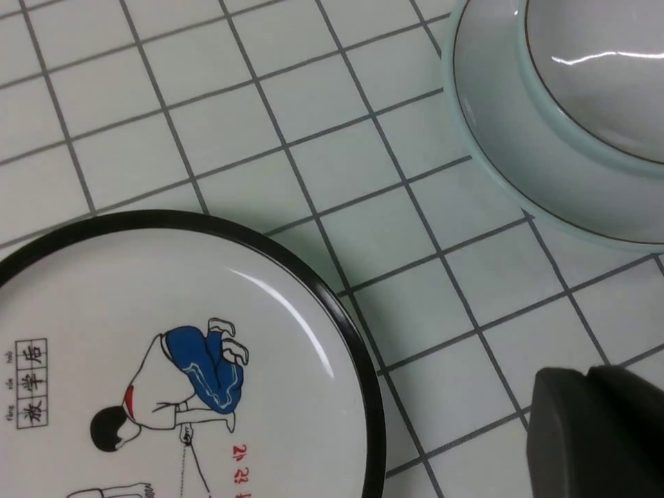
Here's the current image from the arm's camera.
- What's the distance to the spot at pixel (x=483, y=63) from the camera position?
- 310 mm or so.
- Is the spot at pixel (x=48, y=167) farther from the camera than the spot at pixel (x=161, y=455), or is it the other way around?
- Looks like the spot at pixel (x=48, y=167).
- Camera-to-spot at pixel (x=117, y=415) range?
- Its depth is about 259 mm.
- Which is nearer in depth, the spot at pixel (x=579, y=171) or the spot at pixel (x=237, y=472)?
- The spot at pixel (x=237, y=472) sits closer.
